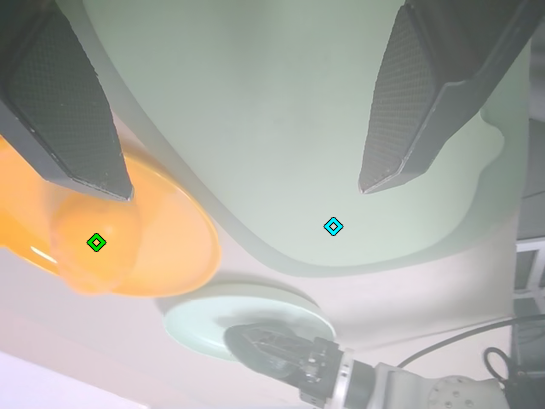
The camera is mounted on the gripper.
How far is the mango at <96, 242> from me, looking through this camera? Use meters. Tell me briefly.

0.224m from the camera.

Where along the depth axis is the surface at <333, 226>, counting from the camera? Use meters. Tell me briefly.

Roughly 0.257m.

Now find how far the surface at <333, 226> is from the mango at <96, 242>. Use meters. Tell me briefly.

Best guess: 0.167m.

